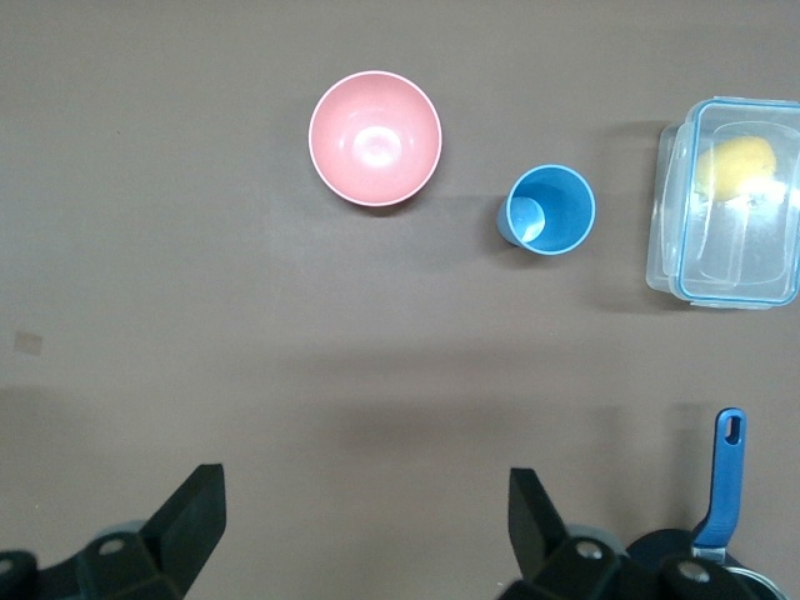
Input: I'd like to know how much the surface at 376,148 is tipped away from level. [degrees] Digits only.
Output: 3
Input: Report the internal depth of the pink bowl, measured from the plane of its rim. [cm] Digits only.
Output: 3.8
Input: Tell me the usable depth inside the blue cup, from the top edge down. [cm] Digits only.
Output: 10.1
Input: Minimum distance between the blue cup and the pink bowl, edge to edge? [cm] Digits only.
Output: 7.7
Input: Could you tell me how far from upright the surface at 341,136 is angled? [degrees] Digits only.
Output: 55
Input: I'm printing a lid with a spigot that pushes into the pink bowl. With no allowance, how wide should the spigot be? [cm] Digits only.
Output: 12.5
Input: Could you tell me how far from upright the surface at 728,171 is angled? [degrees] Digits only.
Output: 80
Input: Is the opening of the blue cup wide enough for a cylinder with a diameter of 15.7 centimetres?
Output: Nope.
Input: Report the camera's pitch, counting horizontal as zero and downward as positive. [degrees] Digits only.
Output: 86
